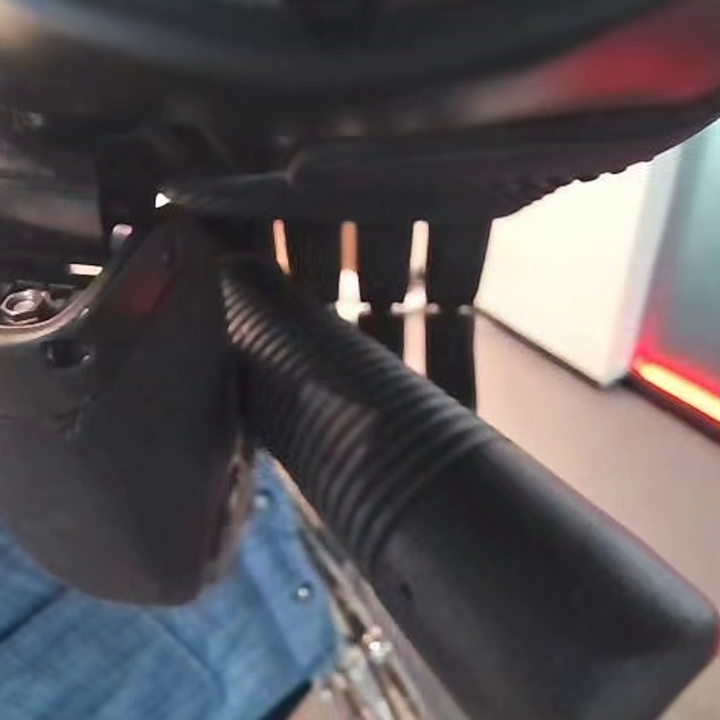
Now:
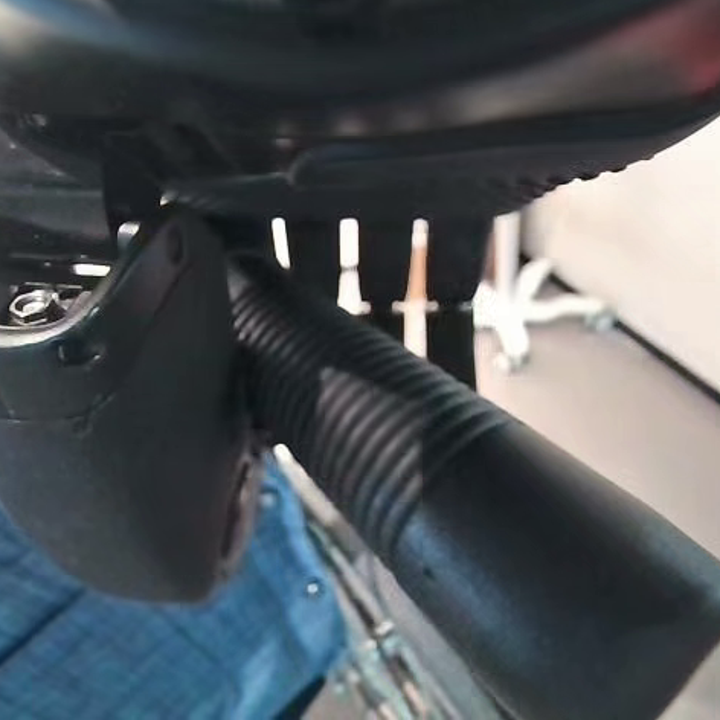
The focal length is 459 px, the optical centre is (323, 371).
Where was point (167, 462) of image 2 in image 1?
on the gripper
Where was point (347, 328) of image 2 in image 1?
on the gripper
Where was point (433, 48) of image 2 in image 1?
on the gripper
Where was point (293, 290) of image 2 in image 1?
on the gripper
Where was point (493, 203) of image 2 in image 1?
on the gripper
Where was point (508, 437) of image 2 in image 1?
on the gripper
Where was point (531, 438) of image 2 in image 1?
on the gripper
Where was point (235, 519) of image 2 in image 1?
on the gripper
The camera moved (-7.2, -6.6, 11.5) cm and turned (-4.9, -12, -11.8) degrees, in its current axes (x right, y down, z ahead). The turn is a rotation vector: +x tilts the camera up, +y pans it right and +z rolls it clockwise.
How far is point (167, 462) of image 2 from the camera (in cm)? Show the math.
Same point in image 1: it moves with the camera, so can't triangulate
Depth ≈ 7.6 cm
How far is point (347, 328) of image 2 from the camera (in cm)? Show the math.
Same point in image 1: it moves with the camera, so can't triangulate
Depth ≈ 8.3 cm
